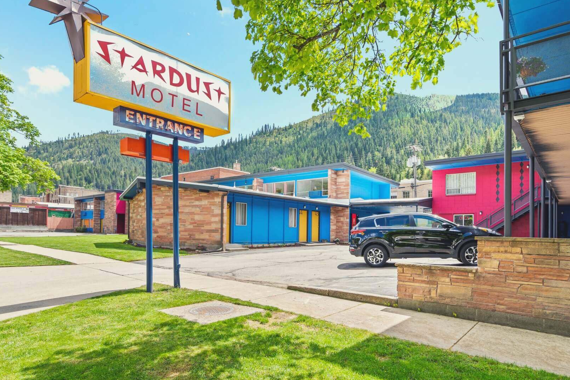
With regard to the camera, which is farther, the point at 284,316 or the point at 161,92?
the point at 161,92

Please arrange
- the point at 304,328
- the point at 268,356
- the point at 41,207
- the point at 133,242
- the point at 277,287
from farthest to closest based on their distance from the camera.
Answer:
the point at 41,207 → the point at 133,242 → the point at 277,287 → the point at 304,328 → the point at 268,356

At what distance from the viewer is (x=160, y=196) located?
20456 millimetres

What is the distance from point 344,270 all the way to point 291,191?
25465mm

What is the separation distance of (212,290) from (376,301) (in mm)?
3556

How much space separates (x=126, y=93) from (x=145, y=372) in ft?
16.6

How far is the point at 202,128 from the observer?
27.4 ft

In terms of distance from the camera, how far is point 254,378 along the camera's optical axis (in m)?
3.40

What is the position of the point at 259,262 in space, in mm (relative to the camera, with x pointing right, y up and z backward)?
(-995, -2865, -14161)

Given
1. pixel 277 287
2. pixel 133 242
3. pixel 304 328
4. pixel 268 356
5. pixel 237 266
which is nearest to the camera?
pixel 268 356

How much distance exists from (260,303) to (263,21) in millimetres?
5072

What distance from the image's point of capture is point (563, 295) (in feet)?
15.5

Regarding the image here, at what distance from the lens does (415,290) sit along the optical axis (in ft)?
20.3

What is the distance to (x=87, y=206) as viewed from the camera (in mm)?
46578

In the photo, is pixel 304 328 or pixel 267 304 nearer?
pixel 304 328

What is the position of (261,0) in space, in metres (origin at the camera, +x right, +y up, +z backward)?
(-0.34, 2.70, -4.92)

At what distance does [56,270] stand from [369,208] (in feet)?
86.0

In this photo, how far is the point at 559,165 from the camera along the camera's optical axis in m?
9.43

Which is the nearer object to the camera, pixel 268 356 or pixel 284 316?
pixel 268 356

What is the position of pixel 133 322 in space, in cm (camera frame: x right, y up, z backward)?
(-223, -195, -532)

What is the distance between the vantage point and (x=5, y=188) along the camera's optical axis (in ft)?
63.5

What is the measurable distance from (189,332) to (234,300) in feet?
7.00

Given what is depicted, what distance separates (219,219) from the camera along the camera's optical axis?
1911cm
